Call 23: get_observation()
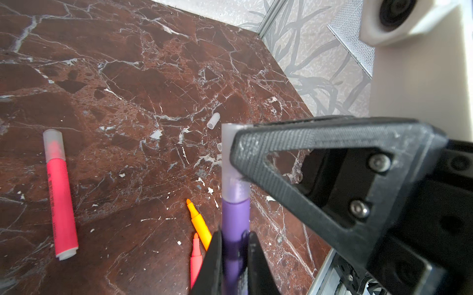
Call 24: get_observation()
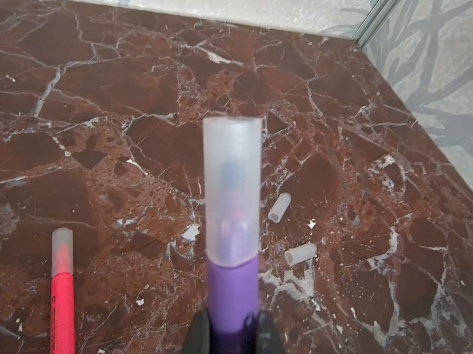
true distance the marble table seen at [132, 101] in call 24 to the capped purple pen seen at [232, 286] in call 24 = 34.0 centimeters
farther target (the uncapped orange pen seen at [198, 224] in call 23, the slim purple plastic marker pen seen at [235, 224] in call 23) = the uncapped orange pen
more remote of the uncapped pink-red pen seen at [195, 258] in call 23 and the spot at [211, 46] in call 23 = the spot at [211, 46] in call 23
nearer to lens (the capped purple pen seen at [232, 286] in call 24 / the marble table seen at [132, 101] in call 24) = the capped purple pen
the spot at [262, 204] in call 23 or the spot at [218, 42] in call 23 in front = the spot at [262, 204] in call 23
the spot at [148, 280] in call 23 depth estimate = 18.7 centimeters
